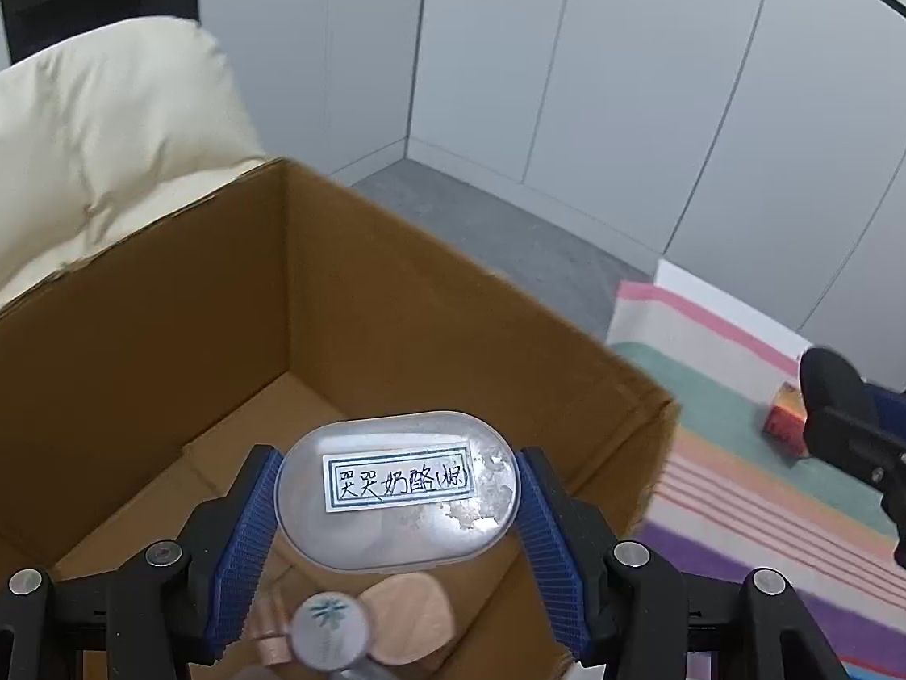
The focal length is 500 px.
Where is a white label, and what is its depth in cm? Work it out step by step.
Pixel: (398, 476)
Endpoints: (325, 484), (470, 471)
Apparent span = sqrt((470 - 325)^2 + (484 - 471)^2) = 146 px
True span ≈ 3.3 cm
Distance = focal length * true span / apparent span = 500 * 3.3 / 146 = 11.3 cm
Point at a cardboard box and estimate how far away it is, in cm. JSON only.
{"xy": [277, 308], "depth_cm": 38.4}
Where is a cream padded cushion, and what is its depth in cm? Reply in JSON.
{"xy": [116, 127], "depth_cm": 36.1}
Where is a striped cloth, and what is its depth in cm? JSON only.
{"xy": [730, 510], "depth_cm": 34.1}
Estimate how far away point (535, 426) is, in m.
0.289
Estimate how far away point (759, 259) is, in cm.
103.2
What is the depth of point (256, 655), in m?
0.283
